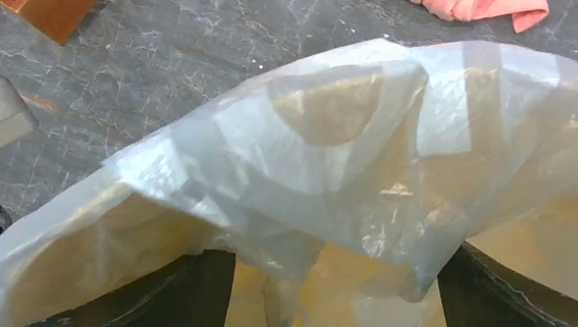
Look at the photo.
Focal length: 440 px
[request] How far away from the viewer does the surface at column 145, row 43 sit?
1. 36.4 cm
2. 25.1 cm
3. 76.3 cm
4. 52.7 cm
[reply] 1. 36.4 cm
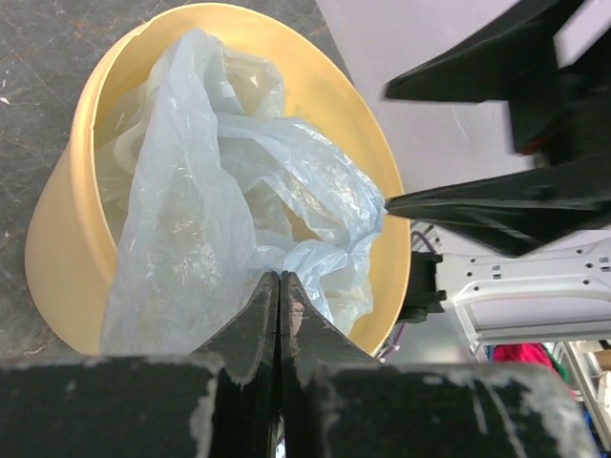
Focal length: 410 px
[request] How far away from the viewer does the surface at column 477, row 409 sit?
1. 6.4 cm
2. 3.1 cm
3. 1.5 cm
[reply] 2. 3.1 cm
